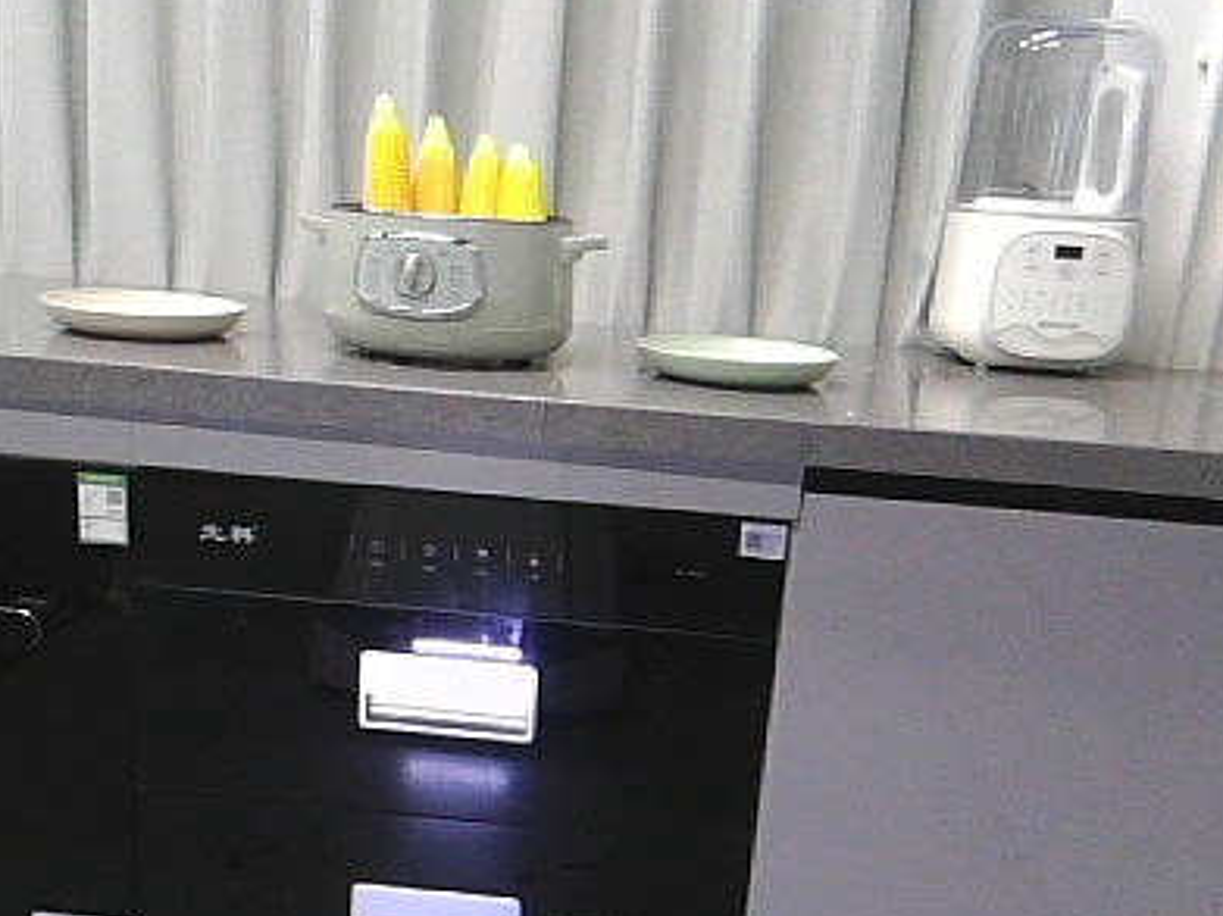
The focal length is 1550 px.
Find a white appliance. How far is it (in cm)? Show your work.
Position in the image: (1036, 257)
Edge pixels: (1025, 363), (1064, 24)
Apparent span = √((1064 - 1025)² + (363 - 24)²) = 341 px
Actual span ≈ 36.9 cm
Distance from the camera = focal length · actual span / apparent span = 1550 · 36.9 / 341 = 167.7 cm
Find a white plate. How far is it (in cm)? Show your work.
Position in the image: (98, 311)
Edge pixels: (51, 314), (242, 314)
Apparent span = 242 - 51 = 191 px
Actual span ≈ 17.8 cm
Distance from the camera = focal length · actual span / apparent span = 1550 · 17.8 / 191 = 144.5 cm
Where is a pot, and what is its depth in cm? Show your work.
Position in the image: (417, 286)
Edge pixels: (322, 277), (572, 295)
Apparent span = √((572 - 322)² + (295 - 277)²) = 251 px
Actual span ≈ 23.8 cm
Distance from the camera = focal length · actual span / apparent span = 1550 · 23.8 / 251 = 147.0 cm
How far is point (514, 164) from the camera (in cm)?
155.5
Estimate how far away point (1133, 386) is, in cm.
169.4
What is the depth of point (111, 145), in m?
1.927
